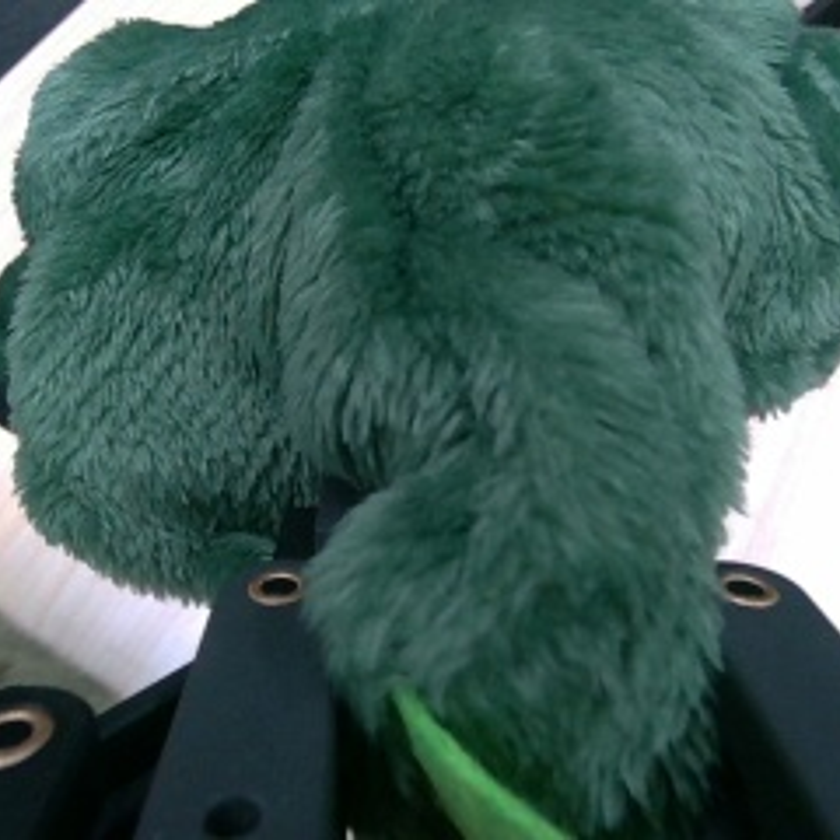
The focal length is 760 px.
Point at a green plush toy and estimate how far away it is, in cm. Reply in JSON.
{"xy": [453, 239], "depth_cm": 7.9}
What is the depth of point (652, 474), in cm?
6.8
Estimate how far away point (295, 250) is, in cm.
8.5
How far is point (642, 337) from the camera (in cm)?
7.4
